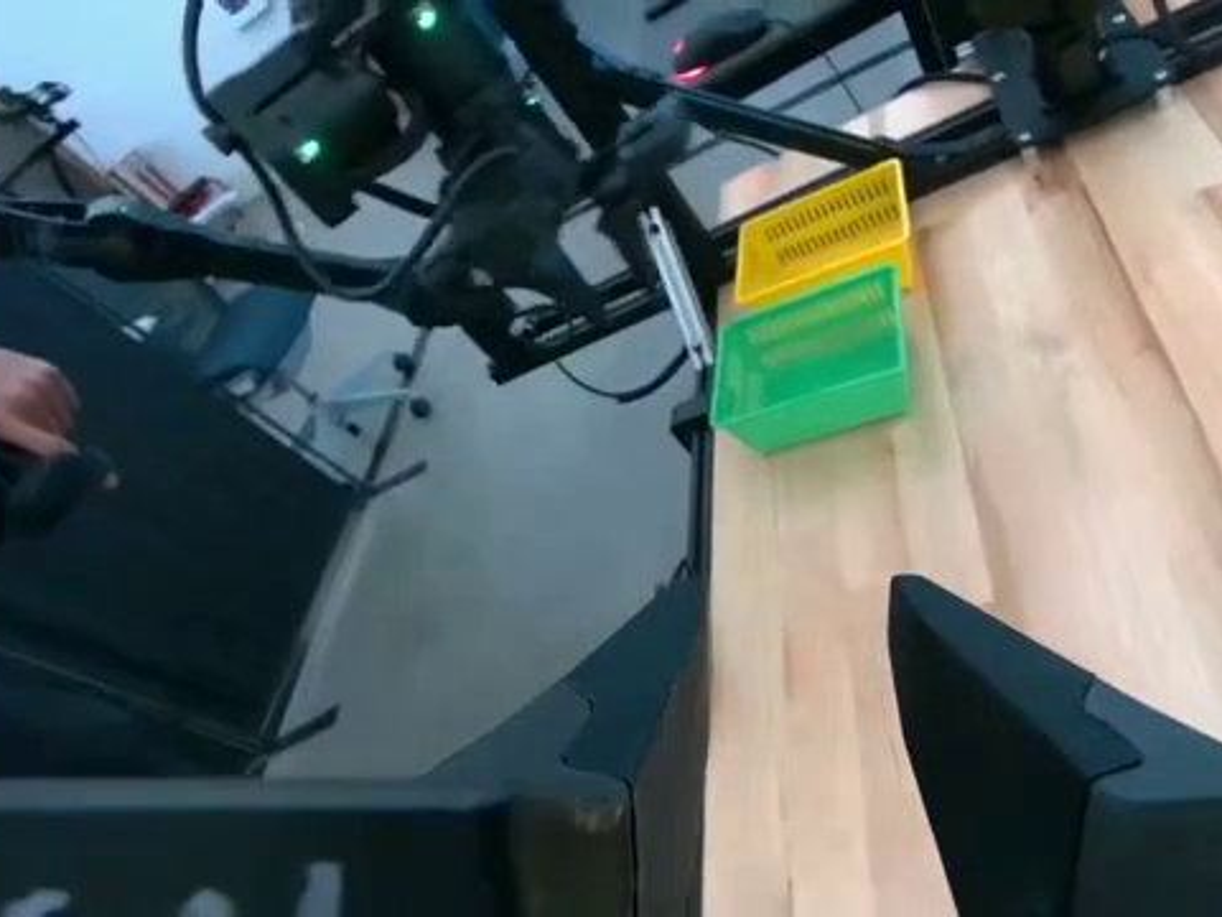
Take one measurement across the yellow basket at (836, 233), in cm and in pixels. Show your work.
Real span ≈ 15.4 cm
Opposite edges: (738, 244), (910, 223)
Span in the image = √((910 − 738)² + (244 − 223)²) = 173 px
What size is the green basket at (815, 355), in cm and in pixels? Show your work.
Real span ≈ 15.5 cm
Opposite edges: (717, 390), (906, 336)
Span in the image = √((906 − 717)² + (390 − 336)²) = 197 px
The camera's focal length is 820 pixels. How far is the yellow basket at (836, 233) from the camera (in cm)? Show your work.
Distance from the camera = focal length × real span ÷ span in the image = 820 × 15.4 ÷ 173 = 73.0 cm
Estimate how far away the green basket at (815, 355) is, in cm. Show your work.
Distance from the camera = focal length × real span ÷ span in the image = 820 × 15.5 ÷ 197 = 64.5 cm
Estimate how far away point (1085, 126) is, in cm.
67.6
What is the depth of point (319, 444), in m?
2.855
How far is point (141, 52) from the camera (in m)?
3.840
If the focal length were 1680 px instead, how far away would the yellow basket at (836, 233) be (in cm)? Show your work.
Distance from the camera = focal length × real span ÷ span in the image = 1680 × 15.4 ÷ 173 = 149.5 cm
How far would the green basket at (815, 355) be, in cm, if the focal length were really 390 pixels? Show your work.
Distance from the camera = focal length × real span ÷ span in the image = 390 × 15.5 ÷ 197 = 30.7 cm
